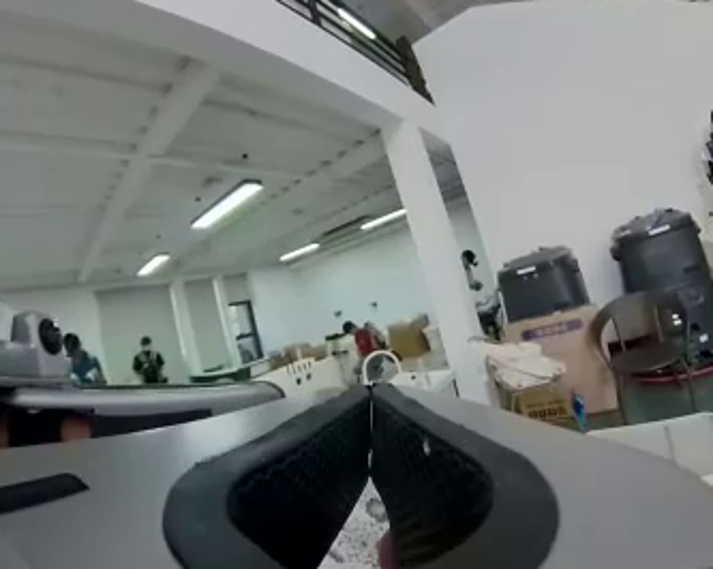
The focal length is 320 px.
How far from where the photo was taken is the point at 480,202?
2.75 m

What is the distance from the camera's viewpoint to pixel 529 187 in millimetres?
2457

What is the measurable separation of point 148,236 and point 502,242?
4.18 meters

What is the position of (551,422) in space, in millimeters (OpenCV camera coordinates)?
(1189, 894, 1798)

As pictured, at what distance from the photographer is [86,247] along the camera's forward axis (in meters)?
3.53

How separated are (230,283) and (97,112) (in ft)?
16.57

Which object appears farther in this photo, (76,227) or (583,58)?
(76,227)

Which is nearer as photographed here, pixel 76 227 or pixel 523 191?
pixel 523 191

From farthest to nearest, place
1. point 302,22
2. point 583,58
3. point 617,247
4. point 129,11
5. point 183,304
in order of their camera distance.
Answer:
point 183,304
point 583,58
point 617,247
point 302,22
point 129,11

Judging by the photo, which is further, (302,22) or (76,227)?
(76,227)

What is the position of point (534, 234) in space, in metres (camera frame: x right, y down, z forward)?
(1.506, -0.392, 2.501)

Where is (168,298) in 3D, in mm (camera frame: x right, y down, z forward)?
(-3488, 340, 5601)

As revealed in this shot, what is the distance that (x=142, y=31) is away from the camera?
2.902ft

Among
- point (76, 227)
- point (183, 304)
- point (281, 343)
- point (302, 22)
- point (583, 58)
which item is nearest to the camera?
point (302, 22)

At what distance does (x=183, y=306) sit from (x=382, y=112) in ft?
17.48

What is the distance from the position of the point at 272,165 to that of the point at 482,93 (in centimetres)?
213.9

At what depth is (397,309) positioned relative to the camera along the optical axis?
636.3 cm

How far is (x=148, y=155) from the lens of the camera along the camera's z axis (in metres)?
1.86

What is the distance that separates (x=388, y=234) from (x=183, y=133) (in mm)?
4650

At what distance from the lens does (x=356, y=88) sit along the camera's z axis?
172.9cm

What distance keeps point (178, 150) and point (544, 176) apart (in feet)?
9.79

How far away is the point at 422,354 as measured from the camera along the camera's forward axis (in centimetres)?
567.8

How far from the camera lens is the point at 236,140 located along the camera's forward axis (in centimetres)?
231.2
